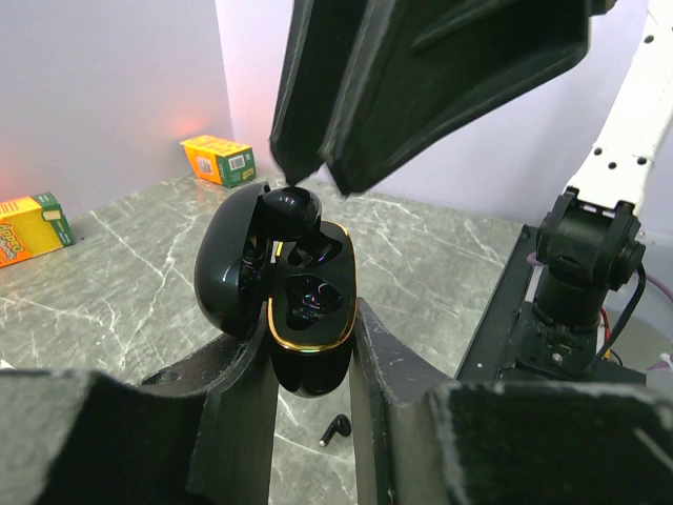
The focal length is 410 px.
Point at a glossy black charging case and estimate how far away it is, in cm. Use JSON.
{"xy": [242, 274], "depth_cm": 9.4}
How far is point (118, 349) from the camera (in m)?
0.45
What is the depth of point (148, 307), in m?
0.51
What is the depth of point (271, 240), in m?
0.11
